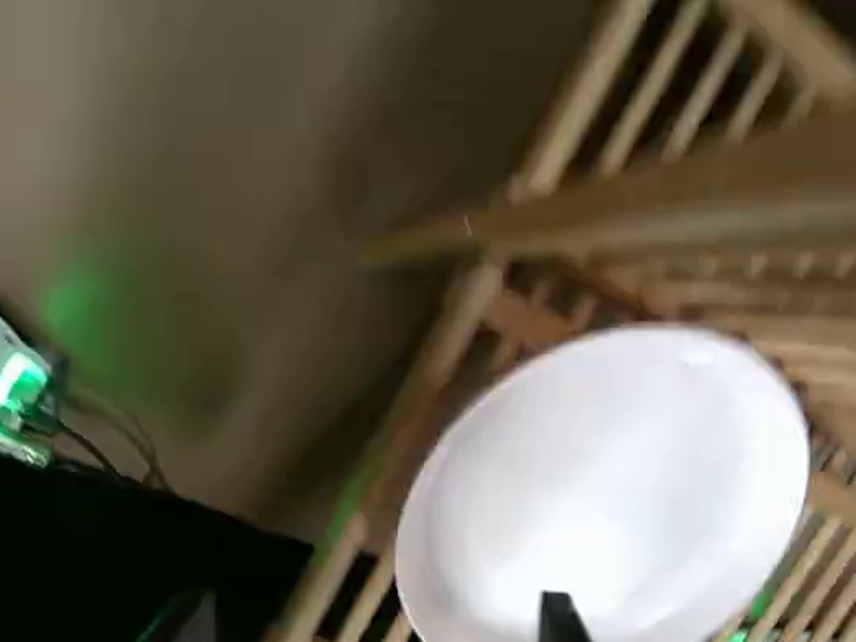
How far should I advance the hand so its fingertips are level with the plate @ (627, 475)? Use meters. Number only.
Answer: 0.143
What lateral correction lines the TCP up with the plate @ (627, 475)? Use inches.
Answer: right by 4.2
